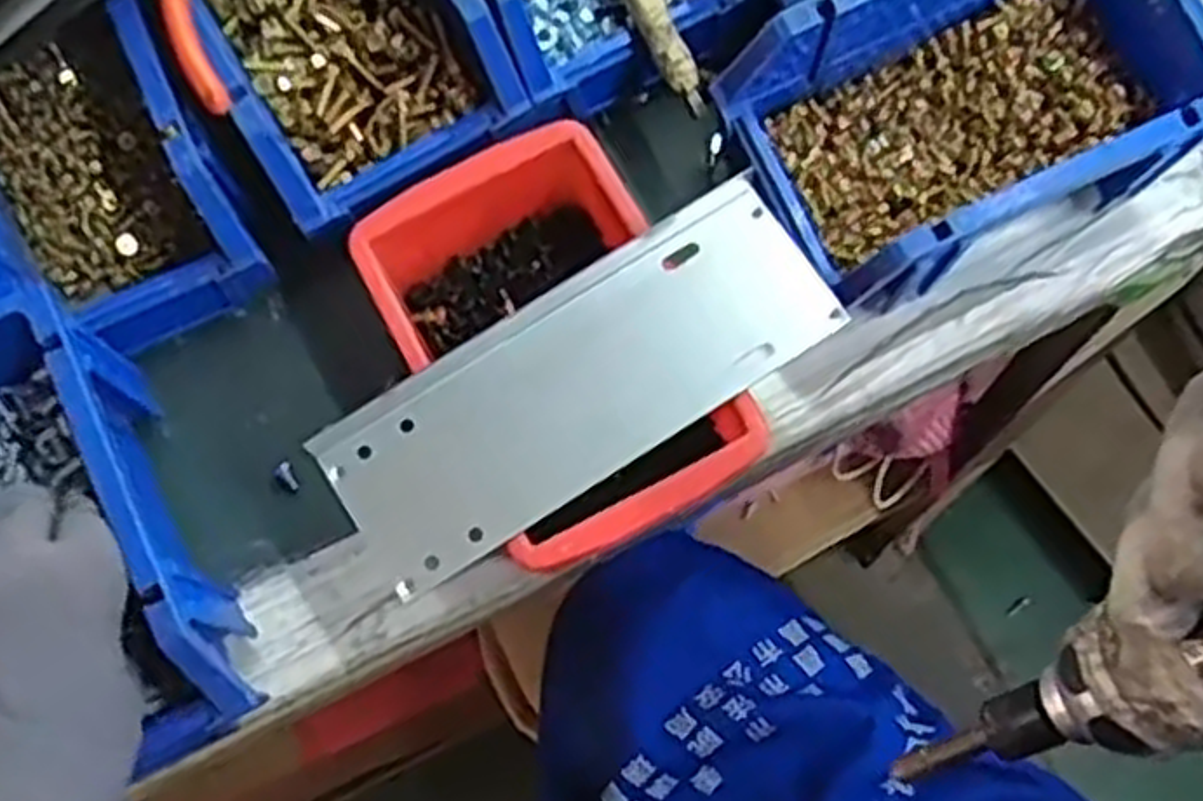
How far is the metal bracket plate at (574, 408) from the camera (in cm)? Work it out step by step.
Opposite edges: (353, 529), (796, 245)
True size ≈ 18.4 cm
Apparent size = √((796 - 353)² + (529 - 245)²) = 526 px
Focal length ≈ 1160 px
Distance = focal length × true size / apparent size = 1160 × 18.4 / 526 = 40.6 cm
